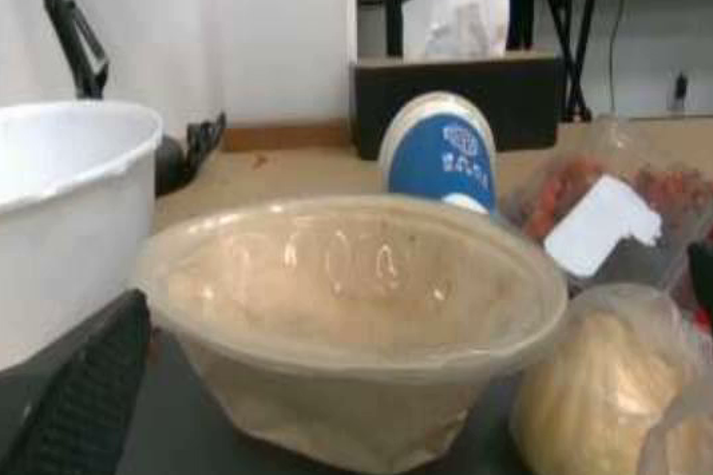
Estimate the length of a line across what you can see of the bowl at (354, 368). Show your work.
Physical span ~ 12.7 cm
Edges: (349, 195), (357, 472)
Span in pixels = sqrt((357 - 349)**2 + (472 - 195)**2) = 277 px
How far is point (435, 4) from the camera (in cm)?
73.5
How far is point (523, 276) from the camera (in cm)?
28.9
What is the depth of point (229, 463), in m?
0.298
